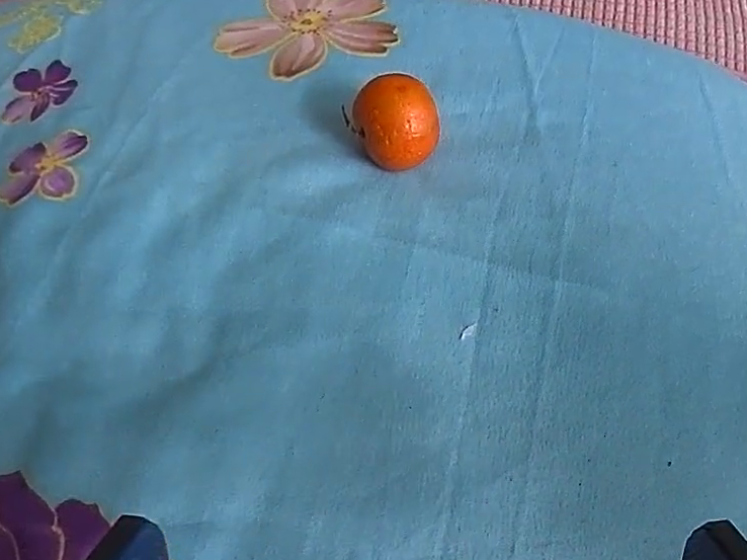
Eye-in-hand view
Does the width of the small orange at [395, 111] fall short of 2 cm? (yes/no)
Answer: no
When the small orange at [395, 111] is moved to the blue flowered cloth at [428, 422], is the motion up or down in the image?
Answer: down
